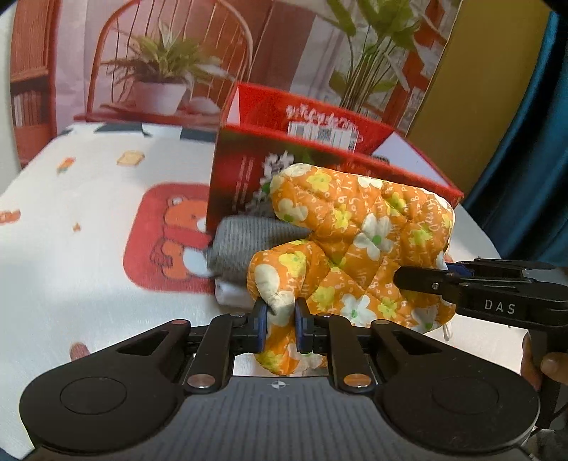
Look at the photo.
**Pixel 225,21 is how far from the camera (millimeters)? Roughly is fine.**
450

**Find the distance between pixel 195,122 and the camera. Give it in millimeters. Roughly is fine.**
623

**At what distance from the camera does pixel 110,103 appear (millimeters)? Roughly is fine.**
521

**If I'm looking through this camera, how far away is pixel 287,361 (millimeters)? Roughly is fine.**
128

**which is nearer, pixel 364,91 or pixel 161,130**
pixel 161,130

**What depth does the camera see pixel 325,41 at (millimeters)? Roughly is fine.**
516

